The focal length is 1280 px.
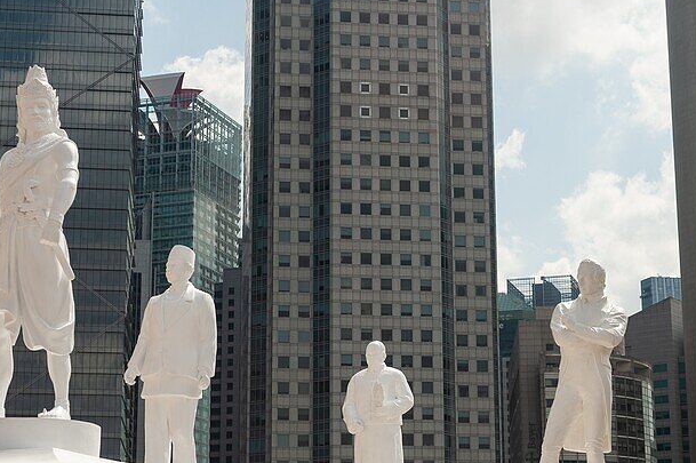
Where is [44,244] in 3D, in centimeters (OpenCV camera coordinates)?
(-223, 9, 941)

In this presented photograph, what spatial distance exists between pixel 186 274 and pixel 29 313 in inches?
184

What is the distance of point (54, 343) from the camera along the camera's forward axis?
30.7 feet

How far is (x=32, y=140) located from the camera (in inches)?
379

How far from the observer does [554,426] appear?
48.0 feet

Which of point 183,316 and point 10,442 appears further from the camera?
point 183,316

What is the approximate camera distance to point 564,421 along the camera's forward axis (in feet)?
47.9

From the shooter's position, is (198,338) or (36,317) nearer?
(36,317)

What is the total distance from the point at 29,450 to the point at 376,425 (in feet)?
27.2

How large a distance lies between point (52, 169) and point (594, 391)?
744 cm

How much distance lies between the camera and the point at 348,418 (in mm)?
16217

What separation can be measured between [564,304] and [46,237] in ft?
23.4

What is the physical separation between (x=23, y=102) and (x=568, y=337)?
730cm

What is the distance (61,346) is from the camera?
9.45 meters

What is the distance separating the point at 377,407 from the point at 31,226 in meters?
7.62

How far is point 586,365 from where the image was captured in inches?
575

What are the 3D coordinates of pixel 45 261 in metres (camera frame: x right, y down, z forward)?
(-2.22, 0.22, 9.39)

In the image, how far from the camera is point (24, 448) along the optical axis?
8492 mm

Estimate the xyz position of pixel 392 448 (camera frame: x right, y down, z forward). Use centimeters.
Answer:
(57, 278, 1639)

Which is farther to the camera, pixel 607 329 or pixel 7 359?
pixel 607 329

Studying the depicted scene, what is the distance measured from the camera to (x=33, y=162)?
9466 mm
